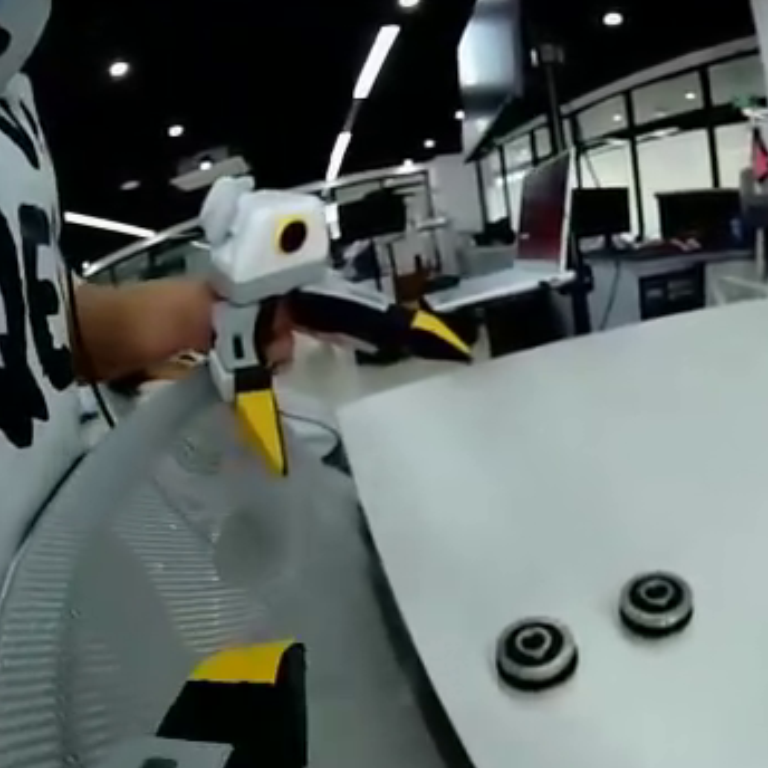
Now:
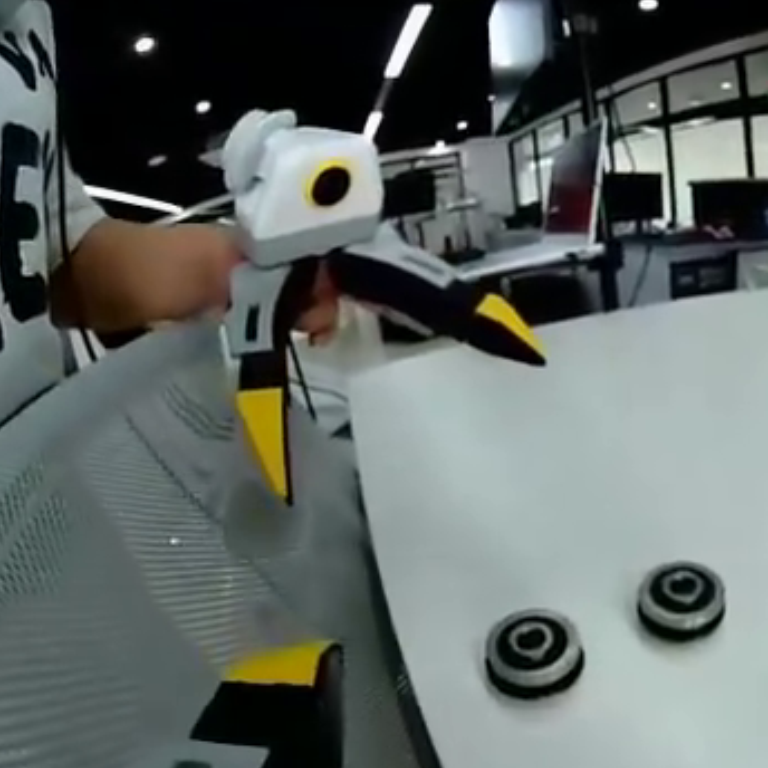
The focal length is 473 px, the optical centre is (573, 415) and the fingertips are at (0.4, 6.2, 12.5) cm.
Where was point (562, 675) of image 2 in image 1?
[560, 670]
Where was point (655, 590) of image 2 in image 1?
[633, 595]
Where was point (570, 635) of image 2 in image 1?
[565, 636]
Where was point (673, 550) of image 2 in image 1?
[645, 557]
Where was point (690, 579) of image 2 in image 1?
[663, 586]
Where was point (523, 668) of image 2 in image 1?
[528, 665]
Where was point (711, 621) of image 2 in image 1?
[681, 620]
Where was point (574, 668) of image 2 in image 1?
[570, 664]
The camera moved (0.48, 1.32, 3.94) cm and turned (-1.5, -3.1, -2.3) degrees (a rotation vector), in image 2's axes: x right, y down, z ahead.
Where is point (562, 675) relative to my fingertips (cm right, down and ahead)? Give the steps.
Match in image 1: (560, 670)
Lens distortion: too large to triangulate
Estimated depth ~ 17.3 cm
Right of the camera ~ -0.4 cm
Down from the camera ~ 10.6 cm
From the fingertips = (right, down, depth) - fingertips = (-0.4, 10.6, 17.3) - (0.4, 6.2, 12.5) = (-0.8, 4.4, 4.8) cm
Between the fingers? no
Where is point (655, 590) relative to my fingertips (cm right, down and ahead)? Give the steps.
Match in image 1: (633, 595)
Lens distortion: small
Without the rotation = (633, 595) rotated by (1.5, 3.1, 2.3) degrees = (651, 585)
Parallax in y = 585 - 590 = -5 px, too small to triangulate
Estimated depth ~ 20.9 cm
Right of the camera ~ 3.8 cm
Down from the camera ~ 8.2 cm
From the fingertips = (right, down, depth) - fingertips = (3.8, 8.2, 20.9) - (0.4, 6.2, 12.5) = (3.4, 2.0, 8.4) cm
Between the fingers? no
